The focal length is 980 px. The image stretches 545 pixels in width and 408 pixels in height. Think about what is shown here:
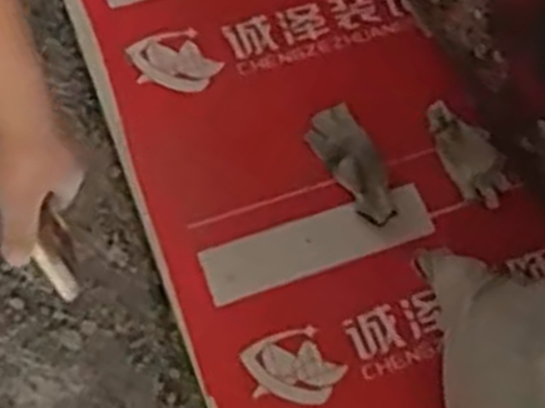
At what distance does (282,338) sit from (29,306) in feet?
1.176

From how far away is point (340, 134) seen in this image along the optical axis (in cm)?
144.9

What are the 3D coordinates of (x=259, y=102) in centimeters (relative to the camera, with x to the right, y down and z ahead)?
(-1.9, -15.4, 147.9)

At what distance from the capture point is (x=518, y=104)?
1.403 meters

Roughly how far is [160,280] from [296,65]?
391 mm

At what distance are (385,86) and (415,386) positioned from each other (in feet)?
1.479

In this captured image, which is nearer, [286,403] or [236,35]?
[286,403]

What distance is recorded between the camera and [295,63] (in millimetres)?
1506

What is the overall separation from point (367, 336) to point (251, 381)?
174 mm

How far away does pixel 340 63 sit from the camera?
59.44 inches

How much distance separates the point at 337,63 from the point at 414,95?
0.417 feet

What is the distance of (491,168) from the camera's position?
1.448m

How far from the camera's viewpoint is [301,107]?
148.0cm

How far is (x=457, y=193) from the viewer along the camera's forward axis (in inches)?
57.20

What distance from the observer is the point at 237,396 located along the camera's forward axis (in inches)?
53.06

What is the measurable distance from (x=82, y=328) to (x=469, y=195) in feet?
1.939

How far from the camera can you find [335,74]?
1.502 metres

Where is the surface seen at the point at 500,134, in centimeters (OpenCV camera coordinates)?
(33.4, -10.2, 144.2)

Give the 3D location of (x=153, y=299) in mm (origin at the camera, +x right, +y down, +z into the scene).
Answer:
(-168, 135, 1391)

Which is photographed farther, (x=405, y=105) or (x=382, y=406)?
(x=405, y=105)
